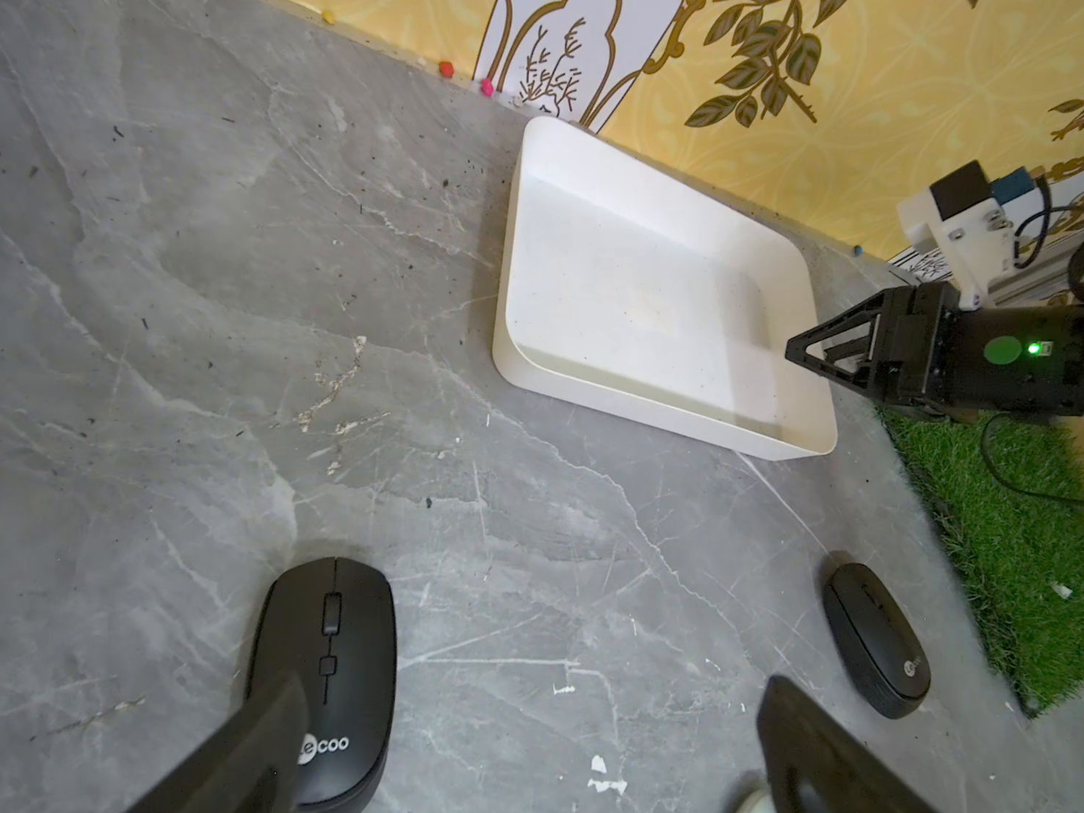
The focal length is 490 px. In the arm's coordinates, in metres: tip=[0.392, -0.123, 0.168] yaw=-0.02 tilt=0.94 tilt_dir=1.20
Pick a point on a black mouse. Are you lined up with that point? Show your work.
Black mouse: pixel (324, 674)
Spot straight below the gripper: (389, 671)
Error right in the image: about -0.027 m
Error up in the image: about -0.001 m
Image right, in the arm's axes = (cos(yaw), sin(yaw)) = (cos(-0.02), sin(-0.02)) = (1.000, -0.020)
Image up, in the arm's axes = (-sin(yaw), cos(yaw)) = (0.020, 1.000)
Move = error right * image right + error up * image up = -0.027 * (1.000, -0.020) + (-0.001) * (0.020, 1.000) = (-0.027, 0.000) m
Target = tip + move = (0.392, -0.123) + (-0.027, 0.000) = (0.365, -0.123) m
Length of the move = sqrt((-0.027)^2 + 0.000^2) = 0.027 m
Lined up (within 0.02 m)? 0.027 >= 0.02, so no
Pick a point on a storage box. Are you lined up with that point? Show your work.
Storage box: pixel (648, 304)
Spot straight below the gripper: (389, 671)
Error right in the image: about 0.184 m
Error up in the image: about 0.244 m
Image right, in the arm's axes = (cos(yaw), sin(yaw)) = (cos(-0.02), sin(-0.02)) = (1.000, -0.020)
Image up, in the arm's axes = (-sin(yaw), cos(yaw)) = (0.020, 1.000)
Move = error right * image right + error up * image up = 0.184 * (1.000, -0.020) + 0.244 * (0.020, 1.000) = (0.189, 0.240) m
Target = tip + move = (0.392, -0.123) + (0.189, 0.240) = (0.581, 0.117) m
Length of the move = sqrt(0.189^2 + 0.240^2) = 0.305 m
Lined up (within 0.02 m)? 0.305 >= 0.02, so no
